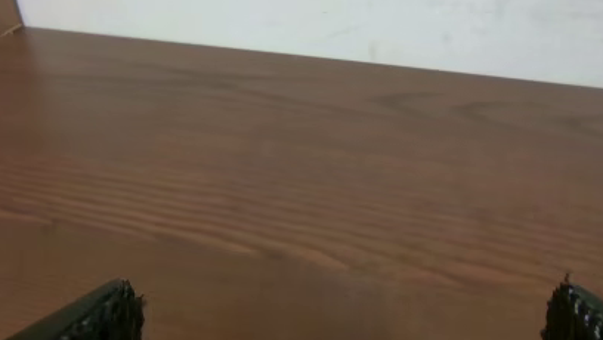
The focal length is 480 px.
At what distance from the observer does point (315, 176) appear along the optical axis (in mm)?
408

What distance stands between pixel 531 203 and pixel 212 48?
0.441m

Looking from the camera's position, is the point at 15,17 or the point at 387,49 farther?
the point at 15,17

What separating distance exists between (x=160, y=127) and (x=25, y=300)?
0.203 meters

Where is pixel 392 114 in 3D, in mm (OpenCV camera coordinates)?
(96, -58, 494)

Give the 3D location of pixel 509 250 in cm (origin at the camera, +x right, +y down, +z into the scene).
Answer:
(14.9, 5.8, 33.5)

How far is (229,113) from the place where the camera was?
49.5 cm

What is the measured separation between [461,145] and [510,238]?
4.95 inches

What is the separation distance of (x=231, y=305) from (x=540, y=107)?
403 mm

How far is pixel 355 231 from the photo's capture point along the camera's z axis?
0.353 m

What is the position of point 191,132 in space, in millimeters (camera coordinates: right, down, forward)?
(-103, -36, 465)

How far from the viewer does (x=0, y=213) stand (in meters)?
0.372

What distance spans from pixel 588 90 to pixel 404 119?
0.824ft

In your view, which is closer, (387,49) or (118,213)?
(118,213)

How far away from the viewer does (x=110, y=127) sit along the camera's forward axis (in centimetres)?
47.0

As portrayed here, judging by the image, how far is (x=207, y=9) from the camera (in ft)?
2.005

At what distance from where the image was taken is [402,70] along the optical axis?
1.923ft

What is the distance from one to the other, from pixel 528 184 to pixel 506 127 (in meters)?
0.094

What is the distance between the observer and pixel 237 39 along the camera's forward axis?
24.63 inches

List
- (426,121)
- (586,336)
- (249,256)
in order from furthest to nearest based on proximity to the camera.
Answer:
(426,121) → (249,256) → (586,336)

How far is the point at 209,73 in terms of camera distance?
0.572 meters

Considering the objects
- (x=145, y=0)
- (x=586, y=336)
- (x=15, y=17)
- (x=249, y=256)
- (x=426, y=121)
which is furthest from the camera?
(x=15, y=17)
